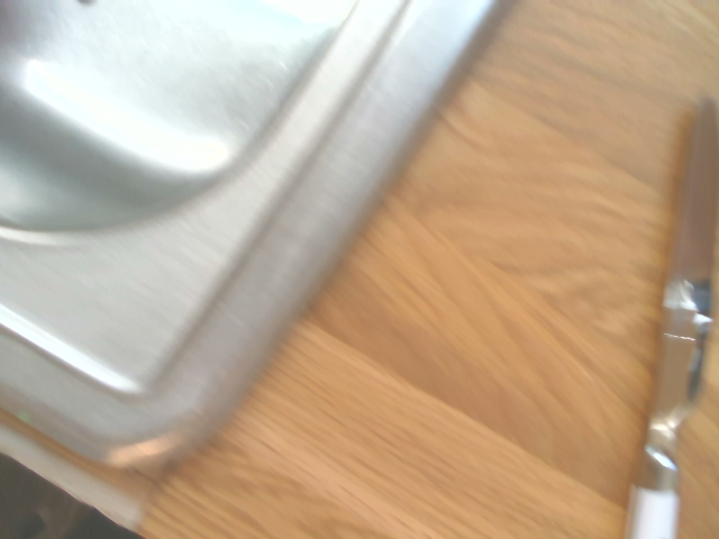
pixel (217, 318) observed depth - 8.9 inches
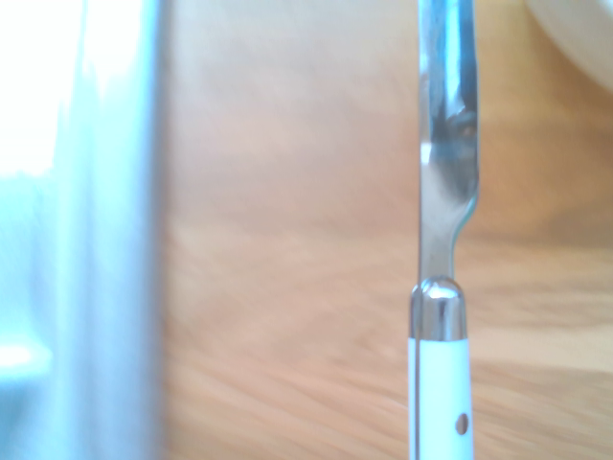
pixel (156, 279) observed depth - 9.1 inches
